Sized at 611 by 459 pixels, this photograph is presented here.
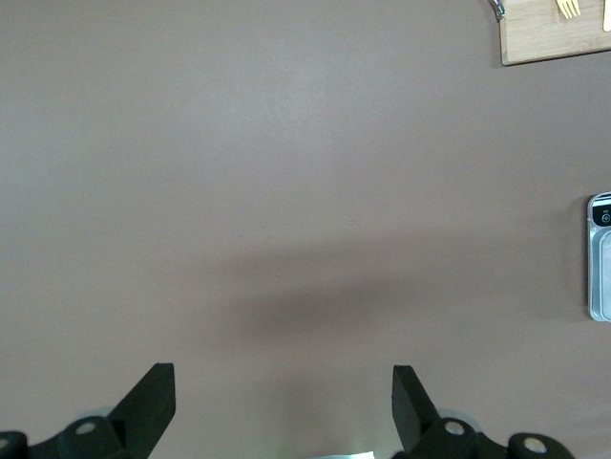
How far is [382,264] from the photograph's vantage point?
573 mm

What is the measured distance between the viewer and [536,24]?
1.645 ft

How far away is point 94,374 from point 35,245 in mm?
228

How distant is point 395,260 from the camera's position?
0.572m

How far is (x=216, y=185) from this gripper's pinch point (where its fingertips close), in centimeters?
42.7

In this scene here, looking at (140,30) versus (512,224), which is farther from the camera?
(512,224)

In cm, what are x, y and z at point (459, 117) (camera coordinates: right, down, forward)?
(21.9, -16.8, 53.2)

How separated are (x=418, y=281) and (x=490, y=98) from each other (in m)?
0.287

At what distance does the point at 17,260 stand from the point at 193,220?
11.19 inches

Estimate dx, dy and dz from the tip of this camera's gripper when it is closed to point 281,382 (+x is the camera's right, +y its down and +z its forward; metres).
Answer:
(-0.035, 0.183, 0.446)

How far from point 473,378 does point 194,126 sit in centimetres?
59.4

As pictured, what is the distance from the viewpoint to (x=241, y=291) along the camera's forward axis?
1.903ft

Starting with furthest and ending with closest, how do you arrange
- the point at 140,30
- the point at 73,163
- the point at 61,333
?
the point at 61,333
the point at 73,163
the point at 140,30

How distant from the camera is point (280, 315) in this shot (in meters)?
0.588

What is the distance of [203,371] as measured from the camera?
23.85 inches

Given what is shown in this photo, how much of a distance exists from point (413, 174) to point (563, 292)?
31.0 centimetres

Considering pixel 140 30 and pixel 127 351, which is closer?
pixel 140 30

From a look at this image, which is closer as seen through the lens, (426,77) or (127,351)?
(426,77)

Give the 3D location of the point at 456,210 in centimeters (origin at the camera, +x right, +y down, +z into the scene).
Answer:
(22.4, -3.4, 55.8)

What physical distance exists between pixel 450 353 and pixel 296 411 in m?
0.273

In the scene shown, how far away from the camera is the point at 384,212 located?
1.831 ft

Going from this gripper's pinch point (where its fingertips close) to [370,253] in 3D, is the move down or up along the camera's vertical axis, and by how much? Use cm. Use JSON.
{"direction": "up", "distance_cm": 3.1}

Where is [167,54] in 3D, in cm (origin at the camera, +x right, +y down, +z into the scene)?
(-19.7, -25.0, 51.4)

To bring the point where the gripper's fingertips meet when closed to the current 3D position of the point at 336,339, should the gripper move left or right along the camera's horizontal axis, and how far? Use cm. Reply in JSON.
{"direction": "right", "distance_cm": 5.6}

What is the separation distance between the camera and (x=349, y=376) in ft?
1.996

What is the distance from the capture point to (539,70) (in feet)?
1.707

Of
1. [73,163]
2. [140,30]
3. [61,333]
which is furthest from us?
[61,333]
